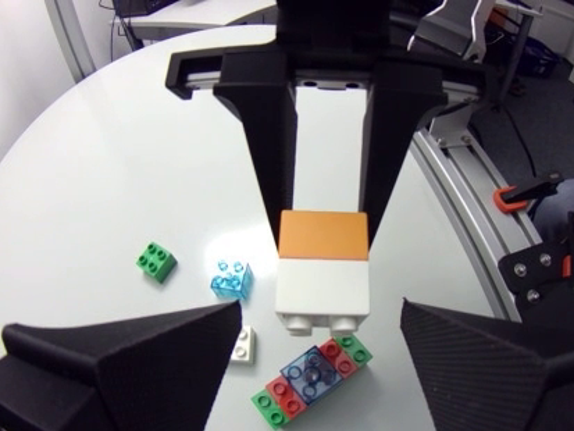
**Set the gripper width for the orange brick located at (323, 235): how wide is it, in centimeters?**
1.7 cm or so.

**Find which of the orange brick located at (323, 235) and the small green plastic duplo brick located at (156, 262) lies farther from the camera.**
The farther one is the small green plastic duplo brick.

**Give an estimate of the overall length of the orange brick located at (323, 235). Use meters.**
Looks like 0.031 m.

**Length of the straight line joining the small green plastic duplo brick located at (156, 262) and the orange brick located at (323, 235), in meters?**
It comes to 0.250 m.

